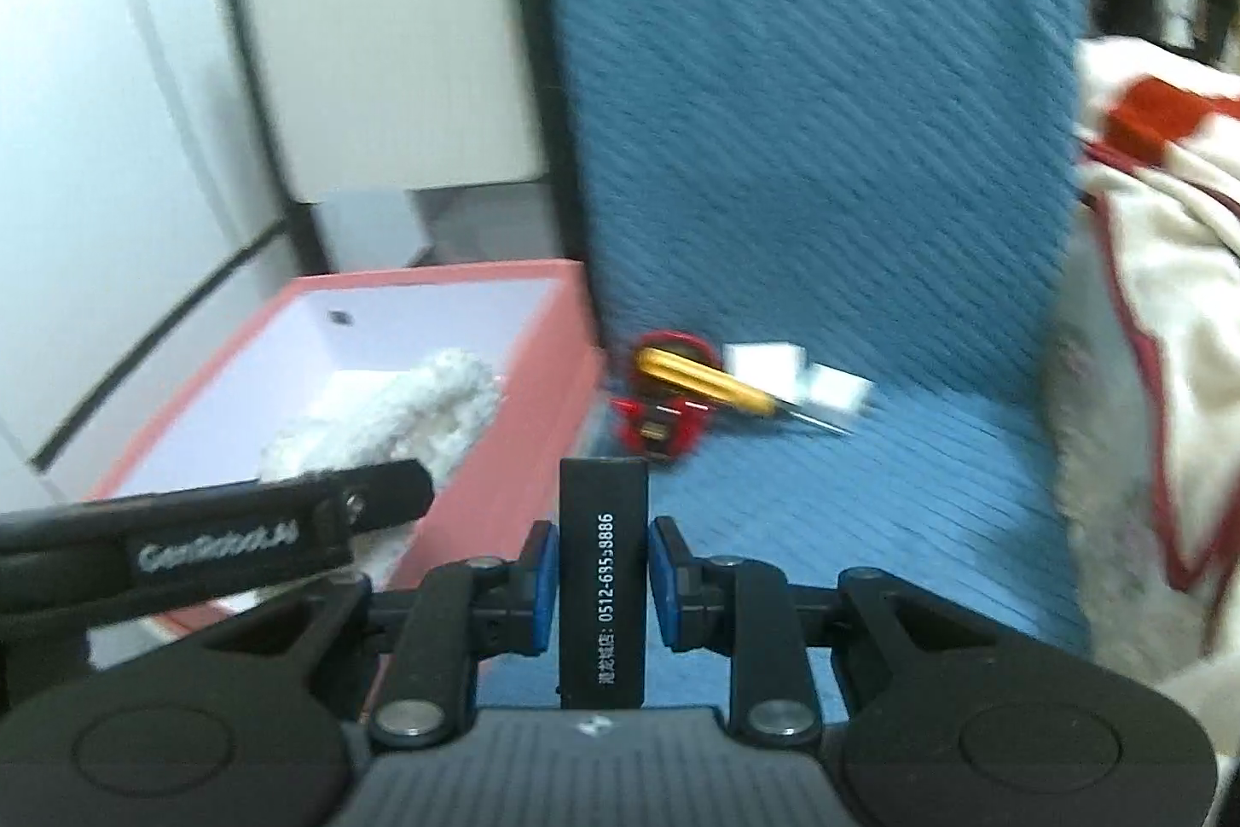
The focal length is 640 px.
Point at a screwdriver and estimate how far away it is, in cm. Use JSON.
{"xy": [704, 381], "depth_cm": 44.3}
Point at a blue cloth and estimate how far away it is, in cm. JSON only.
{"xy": [822, 89], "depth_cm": 33.2}
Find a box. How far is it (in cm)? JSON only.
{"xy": [192, 454], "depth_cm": 52.7}
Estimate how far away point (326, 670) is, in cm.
6.9
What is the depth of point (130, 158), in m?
0.543
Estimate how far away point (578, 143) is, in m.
0.400
